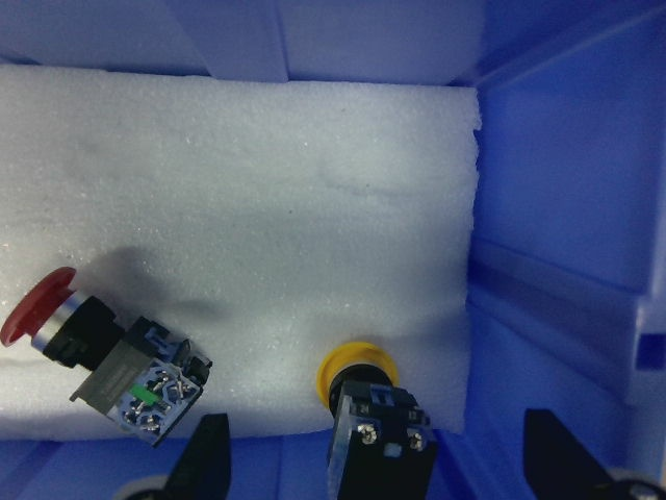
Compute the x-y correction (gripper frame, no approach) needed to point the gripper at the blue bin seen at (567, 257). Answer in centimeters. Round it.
7 cm right and 5 cm up
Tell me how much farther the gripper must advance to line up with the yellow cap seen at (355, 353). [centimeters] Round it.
~6 cm
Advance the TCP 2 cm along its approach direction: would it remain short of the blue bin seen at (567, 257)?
no
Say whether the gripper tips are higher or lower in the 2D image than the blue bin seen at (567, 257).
lower
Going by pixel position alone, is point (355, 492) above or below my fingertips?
below
